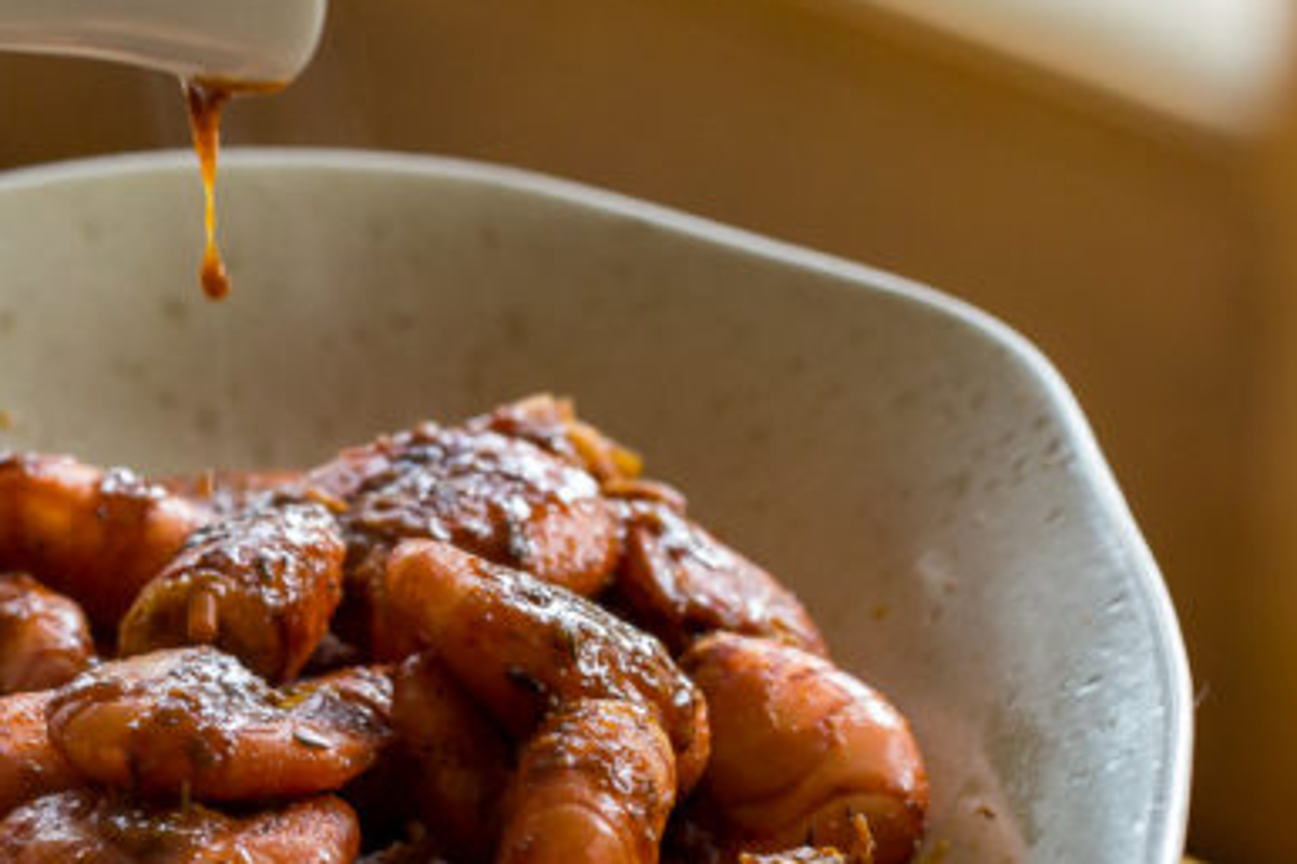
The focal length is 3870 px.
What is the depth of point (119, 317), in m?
0.648
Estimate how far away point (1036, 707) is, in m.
0.515
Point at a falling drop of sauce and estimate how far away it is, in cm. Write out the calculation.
Position in the image: (206, 146)
Opposite edges: (210, 297), (213, 79)
Span in the image = sqrt((213 - 210)^2 + (297 - 79)^2) = 218 px
True span: about 3.0 cm
Distance = focal length * true span / span in the image = 3870 * 3.0 / 218 = 53.3 cm
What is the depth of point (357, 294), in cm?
64.5
